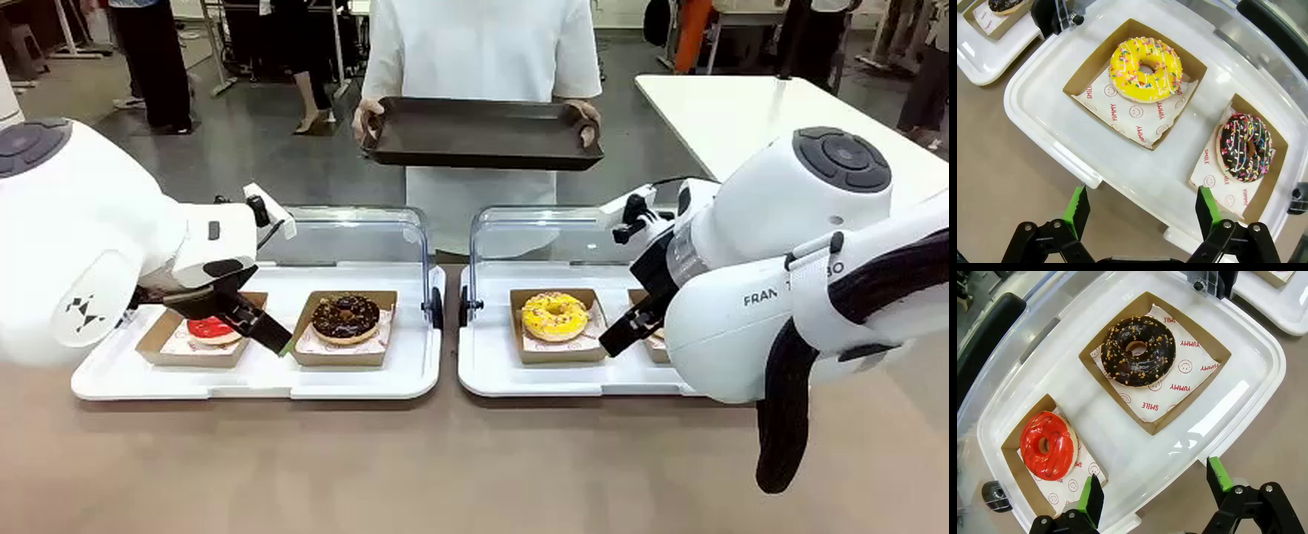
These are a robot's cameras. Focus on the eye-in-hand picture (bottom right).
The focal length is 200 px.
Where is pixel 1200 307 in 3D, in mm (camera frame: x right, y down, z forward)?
(97, -137, 247)

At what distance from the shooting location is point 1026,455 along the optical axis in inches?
9.60

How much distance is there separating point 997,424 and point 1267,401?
1.362 feet

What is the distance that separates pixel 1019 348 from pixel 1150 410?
0.241 metres

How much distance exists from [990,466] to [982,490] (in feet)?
0.162

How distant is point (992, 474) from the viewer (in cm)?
26.8

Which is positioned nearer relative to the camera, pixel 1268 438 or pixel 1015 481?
pixel 1268 438

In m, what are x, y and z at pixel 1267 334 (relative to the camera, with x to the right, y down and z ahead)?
(0.173, -0.089, 0.201)

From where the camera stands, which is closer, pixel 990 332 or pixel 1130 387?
pixel 990 332

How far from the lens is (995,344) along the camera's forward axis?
7.9 cm

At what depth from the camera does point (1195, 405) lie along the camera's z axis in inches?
9.30

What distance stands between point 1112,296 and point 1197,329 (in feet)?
0.487

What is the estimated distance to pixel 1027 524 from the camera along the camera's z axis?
0.246m

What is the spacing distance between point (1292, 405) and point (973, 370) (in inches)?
12.88

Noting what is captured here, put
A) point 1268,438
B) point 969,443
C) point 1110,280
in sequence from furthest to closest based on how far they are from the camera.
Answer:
point 969,443 → point 1110,280 → point 1268,438

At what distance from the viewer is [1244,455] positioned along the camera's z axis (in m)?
0.217

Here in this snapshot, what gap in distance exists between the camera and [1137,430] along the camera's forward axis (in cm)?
24.9

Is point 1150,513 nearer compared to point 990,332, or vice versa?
point 990,332

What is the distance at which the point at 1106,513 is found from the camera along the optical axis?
9.22 inches

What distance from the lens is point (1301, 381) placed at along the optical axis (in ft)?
0.676

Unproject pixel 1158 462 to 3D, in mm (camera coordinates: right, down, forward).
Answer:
(33, 71, 237)

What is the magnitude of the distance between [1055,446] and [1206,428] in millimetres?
190

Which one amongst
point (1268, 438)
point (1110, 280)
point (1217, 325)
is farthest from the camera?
point (1110, 280)
